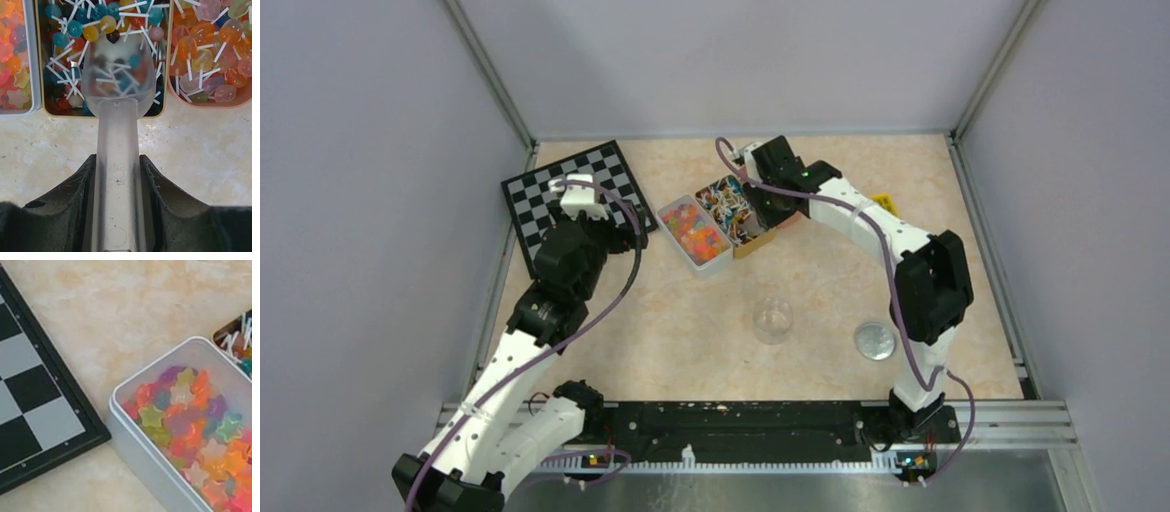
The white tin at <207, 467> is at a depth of 434 millimetres.
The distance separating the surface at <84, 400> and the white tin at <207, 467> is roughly 111 millimetres.
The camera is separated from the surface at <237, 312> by 542 millimetres.
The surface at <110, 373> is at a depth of 492 millimetres.
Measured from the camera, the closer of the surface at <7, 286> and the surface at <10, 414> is the surface at <10, 414>.
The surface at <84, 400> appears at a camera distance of 452 millimetres.
